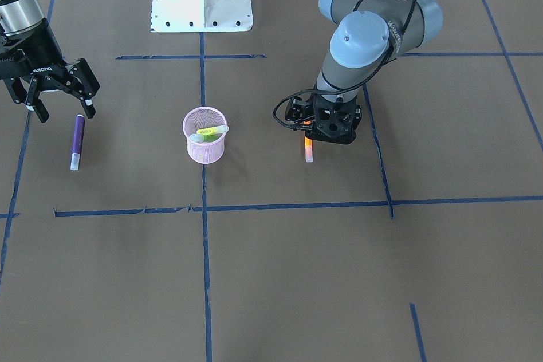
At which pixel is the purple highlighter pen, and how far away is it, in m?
(78, 134), 0.881 m
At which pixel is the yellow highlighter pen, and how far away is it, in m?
(208, 130), 0.841 m
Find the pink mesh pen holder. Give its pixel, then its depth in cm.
(197, 118), 85.7 cm
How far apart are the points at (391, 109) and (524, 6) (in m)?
0.564
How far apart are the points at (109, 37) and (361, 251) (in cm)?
78.9
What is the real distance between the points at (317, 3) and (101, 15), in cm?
57.9
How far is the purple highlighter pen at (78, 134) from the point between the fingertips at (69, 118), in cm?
17.8
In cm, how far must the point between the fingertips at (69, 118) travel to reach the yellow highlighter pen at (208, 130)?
27.5
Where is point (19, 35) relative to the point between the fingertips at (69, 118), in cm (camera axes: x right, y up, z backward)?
-1.4, 10.3, 14.1
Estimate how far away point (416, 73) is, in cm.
100.7
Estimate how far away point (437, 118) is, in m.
0.958
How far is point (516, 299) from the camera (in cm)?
78.2
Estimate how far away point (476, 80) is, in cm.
100.8
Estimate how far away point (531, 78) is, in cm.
101.7
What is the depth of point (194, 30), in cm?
102.4
